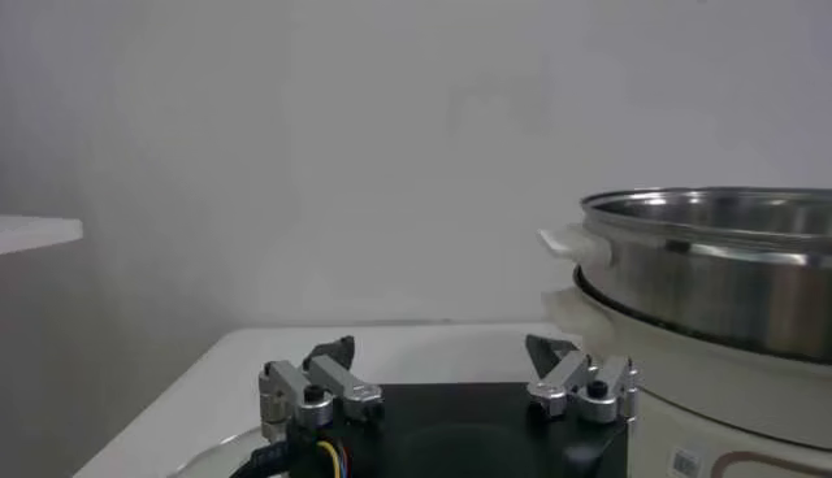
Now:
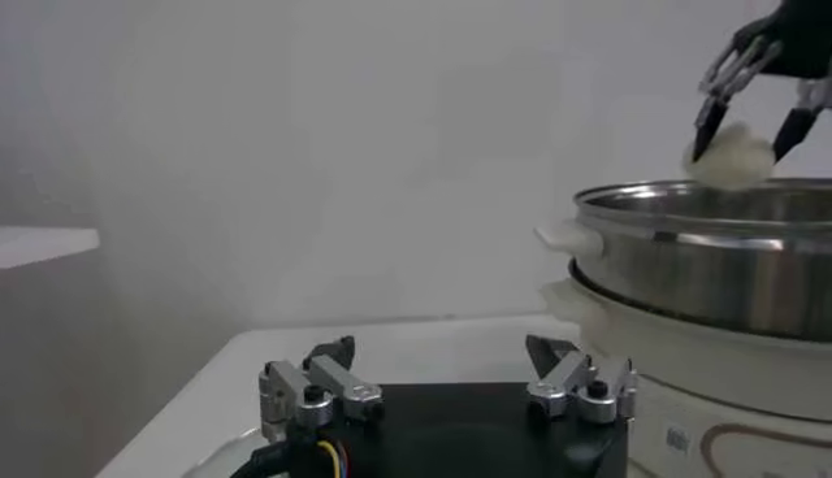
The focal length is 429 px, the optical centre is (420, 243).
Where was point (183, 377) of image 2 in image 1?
[172, 375]
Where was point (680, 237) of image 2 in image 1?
[694, 247]
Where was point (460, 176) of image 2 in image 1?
[463, 177]
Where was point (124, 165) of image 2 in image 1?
[117, 155]
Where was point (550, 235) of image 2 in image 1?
[554, 240]
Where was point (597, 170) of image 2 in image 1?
[603, 176]
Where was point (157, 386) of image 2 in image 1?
[145, 383]
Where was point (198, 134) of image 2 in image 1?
[194, 126]
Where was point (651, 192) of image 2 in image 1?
[663, 200]
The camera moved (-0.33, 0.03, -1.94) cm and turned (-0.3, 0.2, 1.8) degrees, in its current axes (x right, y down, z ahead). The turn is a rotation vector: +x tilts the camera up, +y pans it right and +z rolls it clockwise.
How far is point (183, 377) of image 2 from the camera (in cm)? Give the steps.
In image 1: (172, 375)
Lens distortion: small
With the camera's turn undone = (172, 375) rotated by (0.3, -0.2, -1.8) degrees = (175, 381)
Parallax in x = 175 − 183 = -8 px, too small to triangulate
Estimated depth ≈ 73.4 cm
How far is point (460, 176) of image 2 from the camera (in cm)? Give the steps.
In image 1: (463, 177)
Lens distortion: small
With the camera's turn undone = (463, 177) rotated by (0.3, -0.2, -1.8) degrees = (459, 173)
Parallax in y = 173 − 176 = -3 px, too small to triangulate
Estimated depth ≈ 65.3 cm
